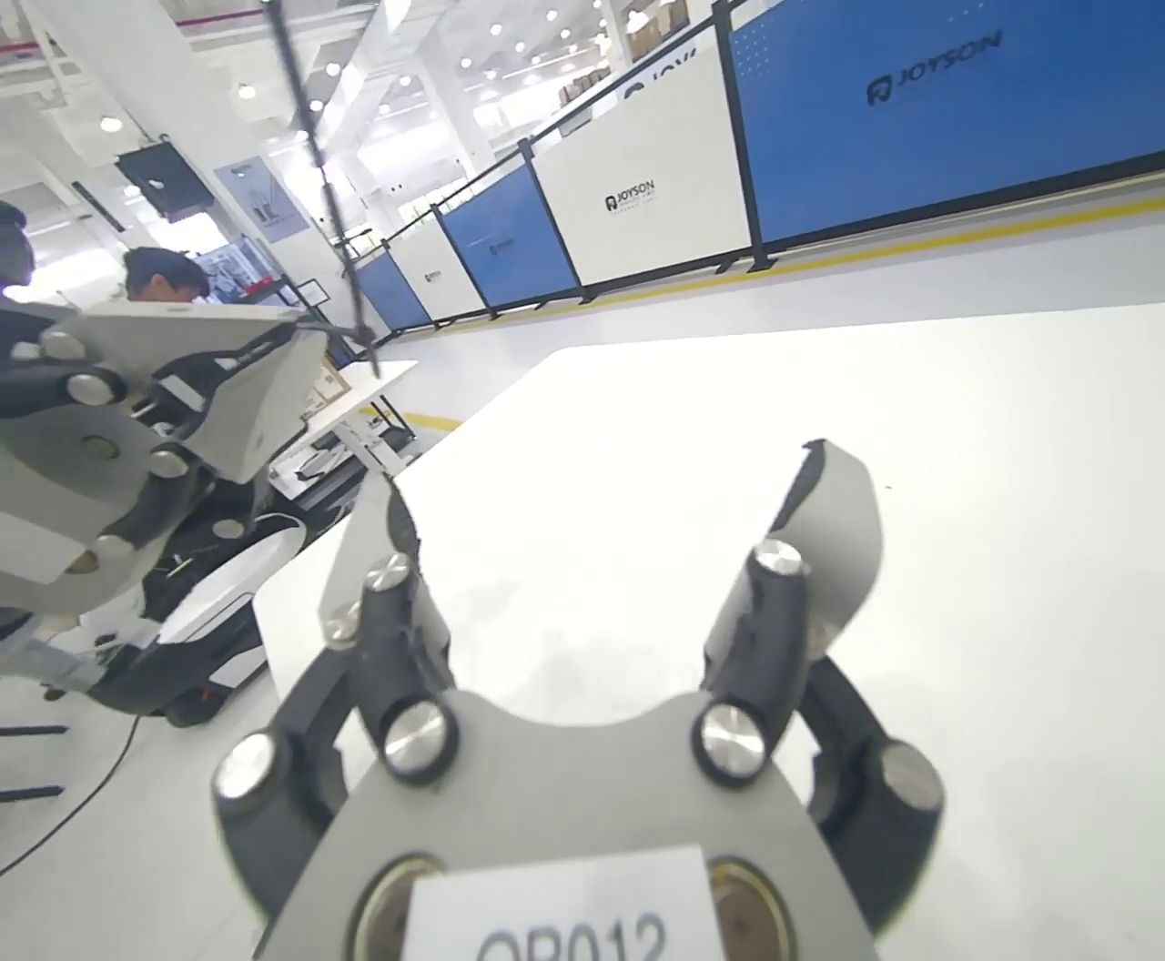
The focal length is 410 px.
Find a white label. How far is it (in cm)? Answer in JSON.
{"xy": [553, 901], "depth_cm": 4.4}
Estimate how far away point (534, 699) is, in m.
0.259
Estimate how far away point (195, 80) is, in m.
2.379
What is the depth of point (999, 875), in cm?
14.0
